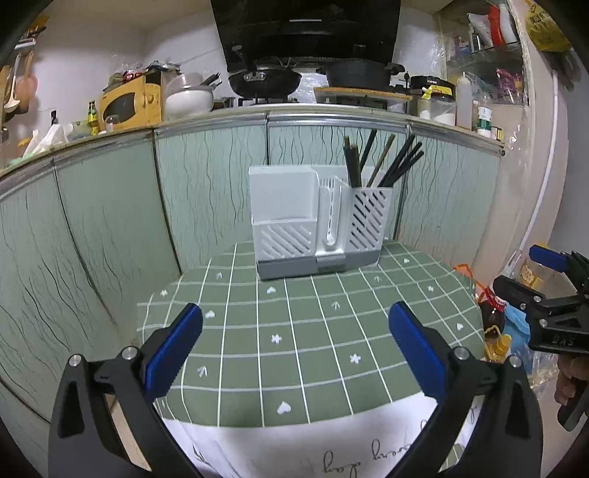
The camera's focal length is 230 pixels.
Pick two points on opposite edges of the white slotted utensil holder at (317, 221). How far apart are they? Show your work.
Real size ≈ 19.6 cm
Edge pixels: (319, 165), (324, 272)
Size in the image = √((324 − 319)² + (272 − 165)²) = 107 px
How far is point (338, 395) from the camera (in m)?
0.213
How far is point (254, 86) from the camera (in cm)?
74.3
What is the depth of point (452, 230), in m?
0.714
